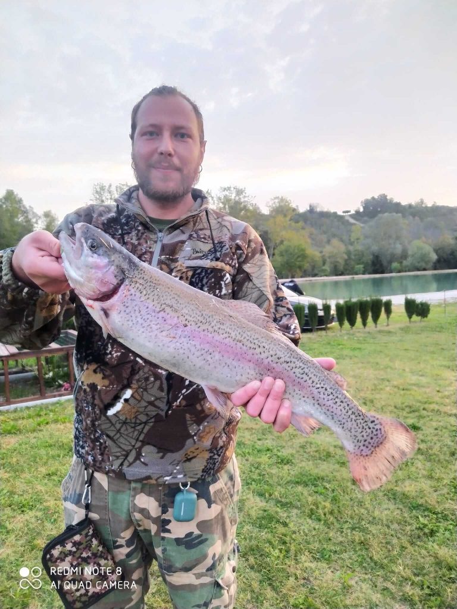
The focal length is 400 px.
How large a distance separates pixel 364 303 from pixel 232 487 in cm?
1567

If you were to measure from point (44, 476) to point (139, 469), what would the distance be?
4036 millimetres

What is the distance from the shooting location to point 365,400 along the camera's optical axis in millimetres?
8281

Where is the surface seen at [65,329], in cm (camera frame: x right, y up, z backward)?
(-435, -67, -1061)

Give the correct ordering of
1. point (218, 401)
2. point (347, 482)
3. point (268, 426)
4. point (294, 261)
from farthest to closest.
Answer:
point (294, 261), point (268, 426), point (347, 482), point (218, 401)

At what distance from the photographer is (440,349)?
41.3 feet

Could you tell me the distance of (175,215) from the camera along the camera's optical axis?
8.61 feet

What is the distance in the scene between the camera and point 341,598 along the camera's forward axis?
3.61m

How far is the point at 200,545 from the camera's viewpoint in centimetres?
235

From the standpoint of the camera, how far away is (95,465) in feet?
7.77

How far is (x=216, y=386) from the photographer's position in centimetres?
227

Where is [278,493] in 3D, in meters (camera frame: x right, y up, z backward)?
(0.65, -2.45, -5.15)

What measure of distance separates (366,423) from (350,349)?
35.9ft

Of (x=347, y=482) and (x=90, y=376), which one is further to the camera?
(x=347, y=482)

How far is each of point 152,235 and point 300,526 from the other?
12.5ft

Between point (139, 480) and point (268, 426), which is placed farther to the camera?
point (268, 426)

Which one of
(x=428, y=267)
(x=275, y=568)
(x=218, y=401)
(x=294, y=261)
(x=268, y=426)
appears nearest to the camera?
(x=218, y=401)

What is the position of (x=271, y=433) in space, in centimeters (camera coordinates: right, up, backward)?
(75, -225, -692)

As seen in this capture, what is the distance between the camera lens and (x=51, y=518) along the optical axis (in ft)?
15.2

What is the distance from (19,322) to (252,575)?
330 cm

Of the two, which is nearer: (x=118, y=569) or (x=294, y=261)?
(x=118, y=569)

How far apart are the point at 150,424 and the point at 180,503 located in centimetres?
48

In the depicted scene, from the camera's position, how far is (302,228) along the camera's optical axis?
7438cm
